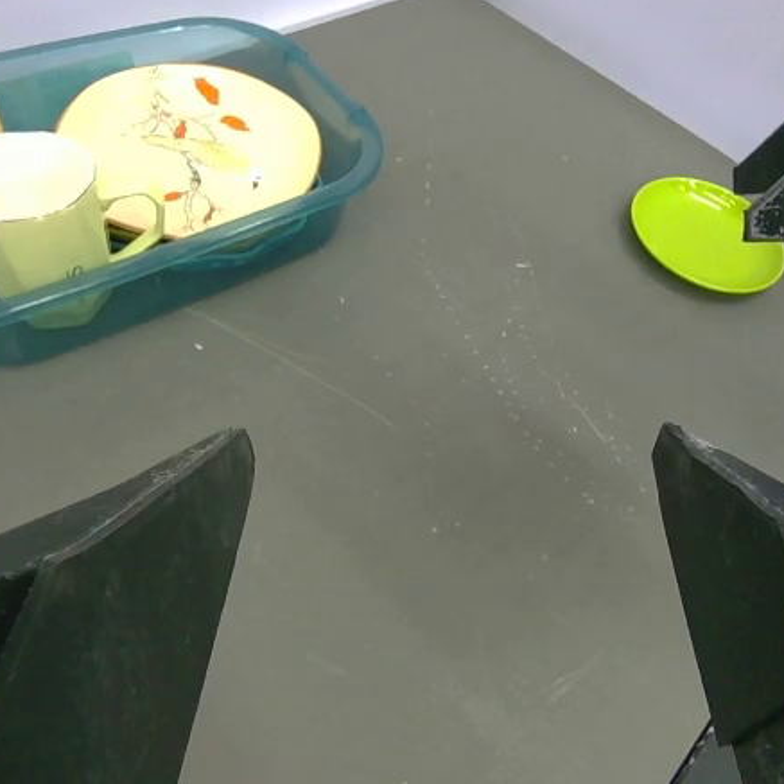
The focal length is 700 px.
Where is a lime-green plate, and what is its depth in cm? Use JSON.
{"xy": [684, 219], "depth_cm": 67.4}
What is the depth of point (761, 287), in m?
0.62
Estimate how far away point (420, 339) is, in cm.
53.5
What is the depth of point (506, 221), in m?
0.64
